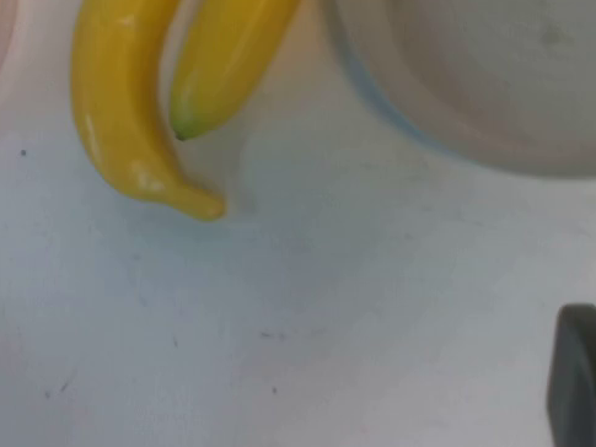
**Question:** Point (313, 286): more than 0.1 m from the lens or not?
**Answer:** yep

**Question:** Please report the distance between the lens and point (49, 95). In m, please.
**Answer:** Point (49, 95) sits about 0.405 m away.

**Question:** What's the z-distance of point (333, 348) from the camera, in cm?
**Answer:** Roughly 32.5 cm.

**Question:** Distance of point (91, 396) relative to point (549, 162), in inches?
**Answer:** 9.8 in

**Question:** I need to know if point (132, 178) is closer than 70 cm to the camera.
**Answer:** yep

